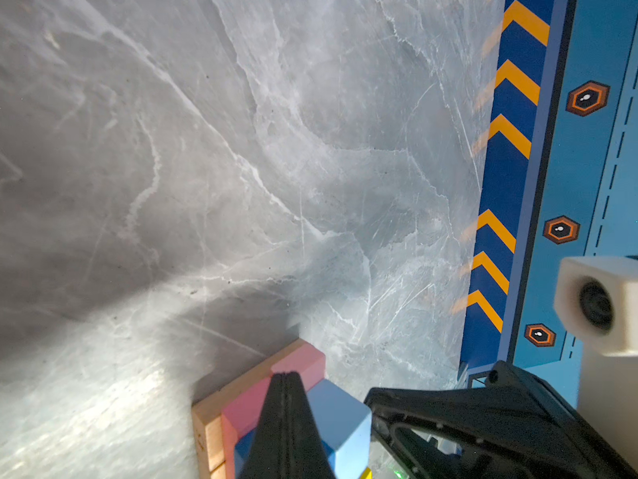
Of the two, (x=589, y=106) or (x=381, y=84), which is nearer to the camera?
(x=381, y=84)

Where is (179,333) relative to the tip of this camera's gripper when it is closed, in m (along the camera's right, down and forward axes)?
(-0.049, -0.011, 0.018)

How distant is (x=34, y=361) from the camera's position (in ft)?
0.25

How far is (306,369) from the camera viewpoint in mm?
140

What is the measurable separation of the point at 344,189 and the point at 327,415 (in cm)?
12.7

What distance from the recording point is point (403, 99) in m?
0.24

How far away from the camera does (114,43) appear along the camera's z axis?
3.12 inches

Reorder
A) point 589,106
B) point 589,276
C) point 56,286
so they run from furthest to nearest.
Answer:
point 589,106
point 589,276
point 56,286

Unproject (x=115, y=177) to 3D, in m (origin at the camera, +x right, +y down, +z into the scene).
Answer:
(-0.071, -0.020, 0.085)

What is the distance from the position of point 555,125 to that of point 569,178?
3.34 inches

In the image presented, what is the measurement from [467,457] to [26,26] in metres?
0.24

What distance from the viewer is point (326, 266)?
0.19 metres

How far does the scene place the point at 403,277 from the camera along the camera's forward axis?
0.30 metres

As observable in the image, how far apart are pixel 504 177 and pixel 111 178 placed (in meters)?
0.64

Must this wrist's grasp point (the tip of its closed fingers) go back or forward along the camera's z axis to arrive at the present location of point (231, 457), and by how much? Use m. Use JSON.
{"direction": "forward", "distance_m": 0.023}

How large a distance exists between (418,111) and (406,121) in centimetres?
2.5

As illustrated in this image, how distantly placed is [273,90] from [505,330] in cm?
68.2

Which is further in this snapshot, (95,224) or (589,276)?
(589,276)

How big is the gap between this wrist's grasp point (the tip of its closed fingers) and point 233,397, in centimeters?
4.9

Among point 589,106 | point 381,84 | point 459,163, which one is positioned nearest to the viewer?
point 381,84

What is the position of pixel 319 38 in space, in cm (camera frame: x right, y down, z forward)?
(0.0, -10.5, 15.0)

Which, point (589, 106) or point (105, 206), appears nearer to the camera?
point (105, 206)

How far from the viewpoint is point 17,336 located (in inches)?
2.82

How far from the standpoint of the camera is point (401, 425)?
0.14m

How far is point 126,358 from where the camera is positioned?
97 mm

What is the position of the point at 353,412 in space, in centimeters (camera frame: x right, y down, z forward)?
(1.6, 7.7, 13.2)

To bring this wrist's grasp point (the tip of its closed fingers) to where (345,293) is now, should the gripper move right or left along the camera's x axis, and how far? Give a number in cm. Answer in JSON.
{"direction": "right", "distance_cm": 3.2}
